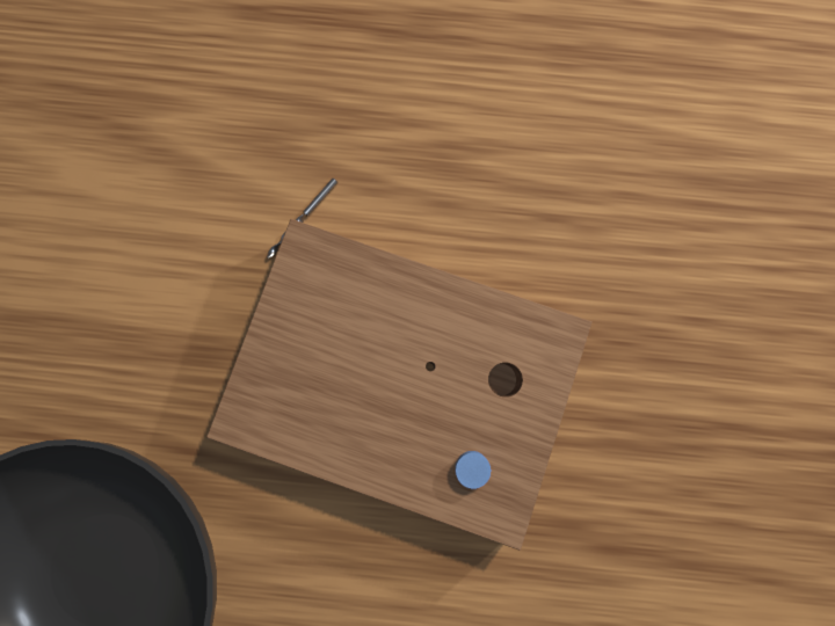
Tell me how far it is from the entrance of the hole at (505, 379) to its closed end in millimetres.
about 22 mm
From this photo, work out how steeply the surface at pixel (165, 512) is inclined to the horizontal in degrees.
about 30°
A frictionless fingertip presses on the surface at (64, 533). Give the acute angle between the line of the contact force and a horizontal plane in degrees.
about 87°
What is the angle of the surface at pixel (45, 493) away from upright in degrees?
about 53°
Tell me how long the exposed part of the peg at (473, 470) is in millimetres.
about 8 mm
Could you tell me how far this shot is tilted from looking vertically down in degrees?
about 7°
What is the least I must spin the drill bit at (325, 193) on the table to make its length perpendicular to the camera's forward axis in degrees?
about 50°
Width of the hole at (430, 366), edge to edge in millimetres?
about 6 mm
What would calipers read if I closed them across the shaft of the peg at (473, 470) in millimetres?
about 19 mm
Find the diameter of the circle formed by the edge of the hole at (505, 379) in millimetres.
about 20 mm
